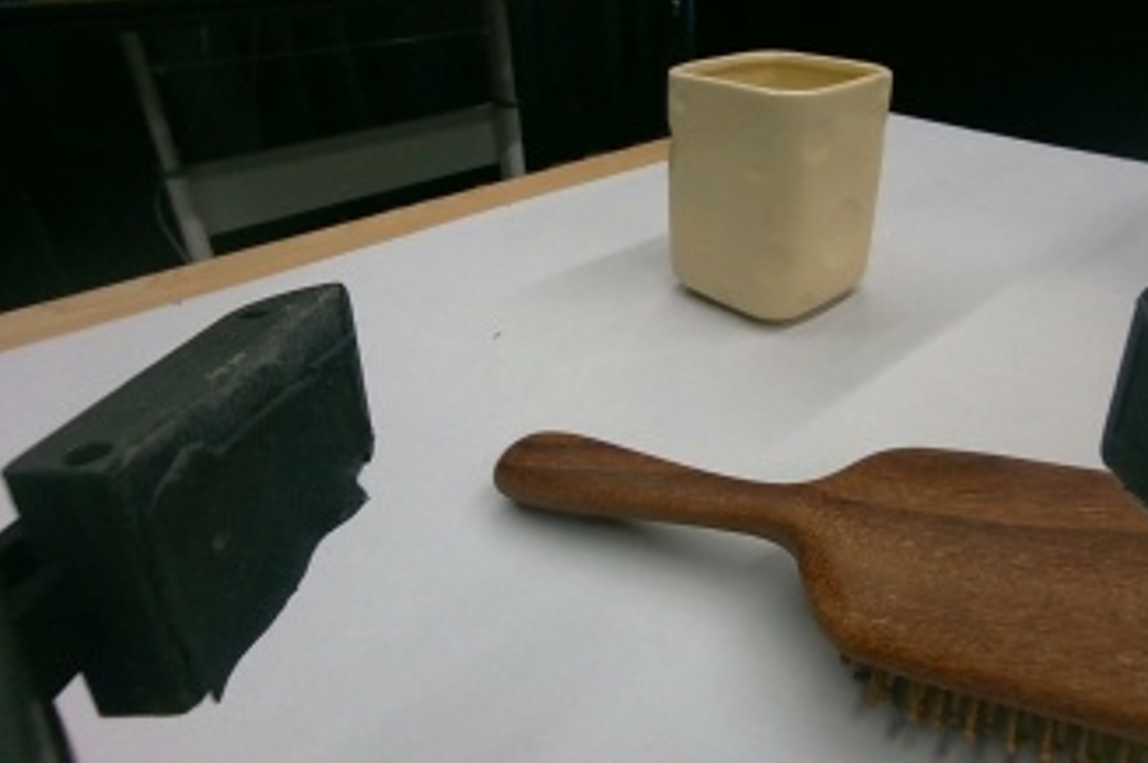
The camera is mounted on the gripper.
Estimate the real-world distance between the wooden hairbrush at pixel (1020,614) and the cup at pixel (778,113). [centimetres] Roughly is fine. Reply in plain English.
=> The actual distance between the wooden hairbrush at pixel (1020,614) and the cup at pixel (778,113) is close to 21 cm.
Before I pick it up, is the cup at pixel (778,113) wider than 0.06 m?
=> Yes.
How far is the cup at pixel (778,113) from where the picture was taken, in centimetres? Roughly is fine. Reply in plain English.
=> Along the camera's viewing axis, the cup at pixel (778,113) is 31 cm out.
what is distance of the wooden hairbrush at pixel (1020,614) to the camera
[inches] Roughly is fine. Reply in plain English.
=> The wooden hairbrush at pixel (1020,614) lies at roughly 7 in from the camera.
